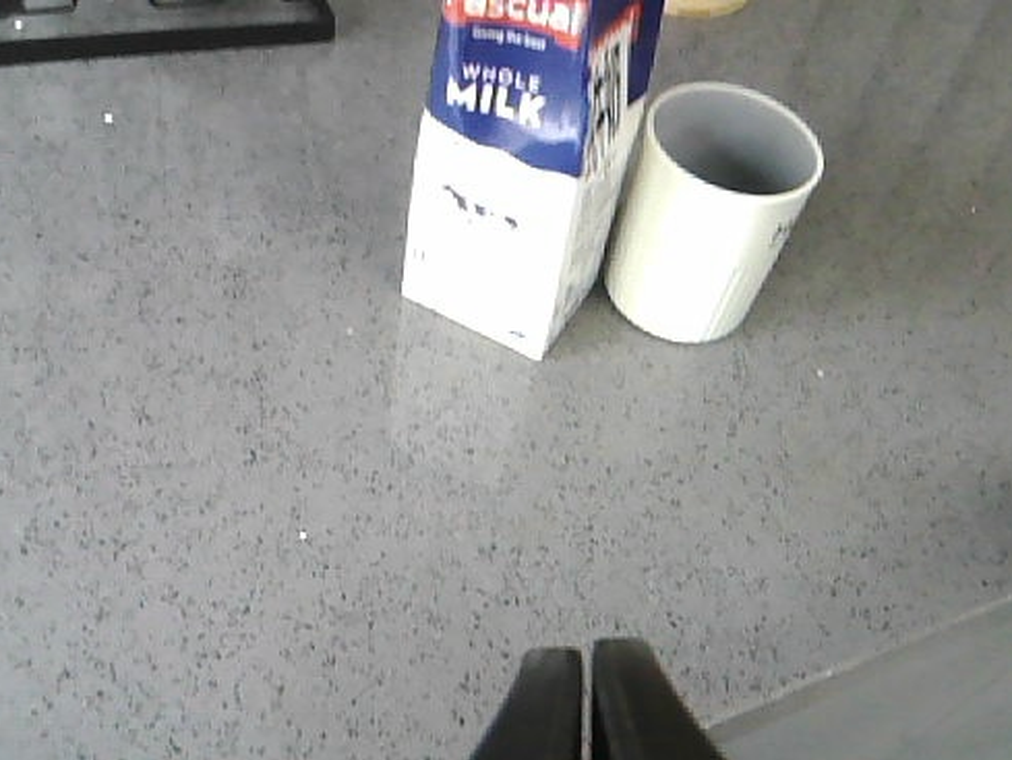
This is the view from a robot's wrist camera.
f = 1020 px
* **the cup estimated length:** 12.1 cm.
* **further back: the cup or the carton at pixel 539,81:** The cup.
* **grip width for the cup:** 7.2 cm.
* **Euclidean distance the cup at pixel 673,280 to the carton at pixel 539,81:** 13.0 cm.
